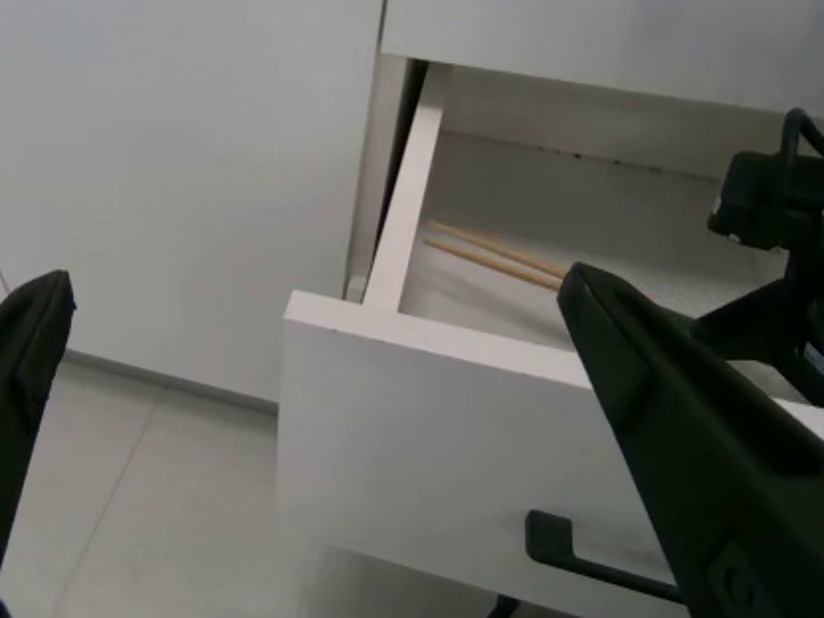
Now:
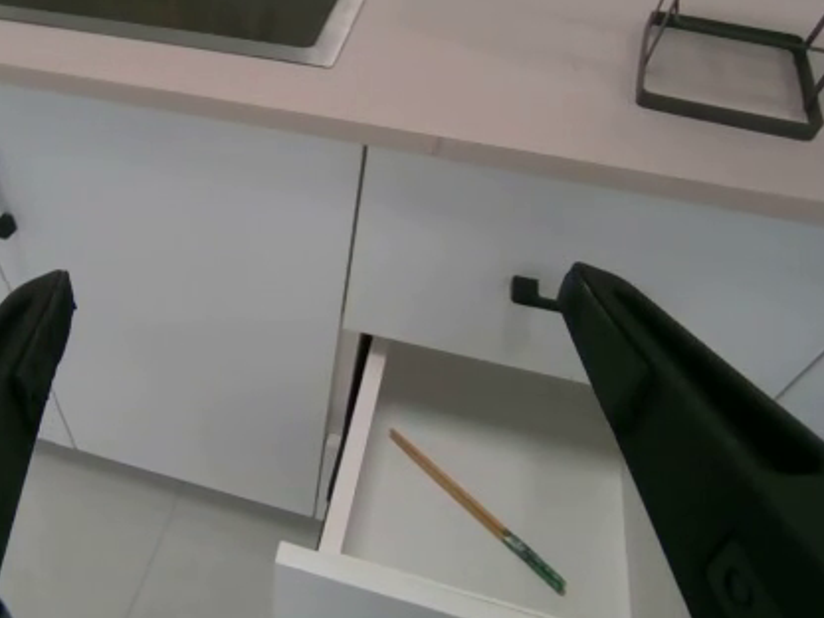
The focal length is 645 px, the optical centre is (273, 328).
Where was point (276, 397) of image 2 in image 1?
[281, 207]
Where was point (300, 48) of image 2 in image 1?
out of view
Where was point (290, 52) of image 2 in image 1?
out of view
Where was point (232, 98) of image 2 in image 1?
out of view
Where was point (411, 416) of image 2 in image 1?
[465, 245]
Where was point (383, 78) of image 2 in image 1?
out of view
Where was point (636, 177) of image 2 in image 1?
out of view
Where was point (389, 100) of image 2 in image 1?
out of view
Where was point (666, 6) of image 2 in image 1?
out of view
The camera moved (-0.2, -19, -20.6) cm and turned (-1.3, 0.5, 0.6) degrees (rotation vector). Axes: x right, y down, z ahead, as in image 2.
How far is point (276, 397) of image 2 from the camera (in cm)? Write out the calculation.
Match in image 1: (281, 207)
Lens distortion: small
With the camera's turn undone = (281, 207) rotated by (1.3, -0.5, -0.6) degrees = (274, 192)
Disparity in y = 192 − 397 = -205 px
Pixels from centre = 192 − 328 = -136 px
Depth = (focal length × move down − pixels from centre × move ahead) ÷ disparity = (645 × (-19) − (-136) × (-20.6)) ÷ (-205) = (-12255 − 2801.6) ÷ (-205) = -15056.6 ÷ (-205) = 73.4 cm
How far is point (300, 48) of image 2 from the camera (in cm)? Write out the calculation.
Match in image 1: out of view, so can't triangulate
Estimated depth ≈ 51.4 cm
